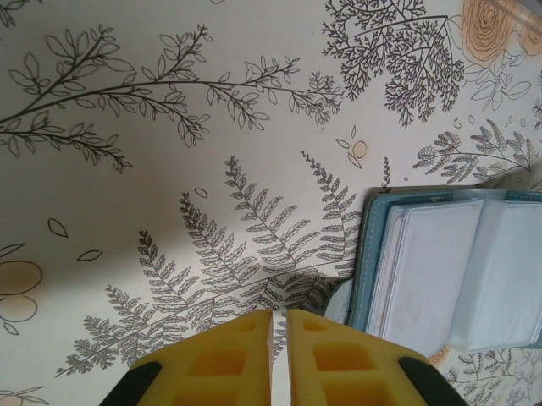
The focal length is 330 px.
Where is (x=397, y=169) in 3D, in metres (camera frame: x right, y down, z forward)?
(0.057, -0.016, 0.151)

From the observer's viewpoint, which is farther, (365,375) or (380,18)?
(380,18)

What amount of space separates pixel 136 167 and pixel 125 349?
0.07 meters

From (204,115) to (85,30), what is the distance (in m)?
0.04

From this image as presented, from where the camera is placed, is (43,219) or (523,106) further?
(523,106)

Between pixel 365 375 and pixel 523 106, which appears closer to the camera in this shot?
pixel 365 375

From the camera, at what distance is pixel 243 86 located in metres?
0.11

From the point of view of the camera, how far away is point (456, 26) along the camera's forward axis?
14.2 cm

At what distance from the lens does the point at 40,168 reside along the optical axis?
0.289 ft

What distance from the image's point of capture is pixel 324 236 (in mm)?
142

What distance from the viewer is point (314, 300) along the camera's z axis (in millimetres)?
151

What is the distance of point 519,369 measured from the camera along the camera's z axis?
29.6cm

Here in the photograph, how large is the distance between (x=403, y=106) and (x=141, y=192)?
11.1cm

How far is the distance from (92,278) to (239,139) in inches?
2.54

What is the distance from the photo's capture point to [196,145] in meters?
0.11

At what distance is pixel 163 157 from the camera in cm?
10.2

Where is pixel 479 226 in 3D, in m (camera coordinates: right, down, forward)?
(0.110, 0.012, 0.175)
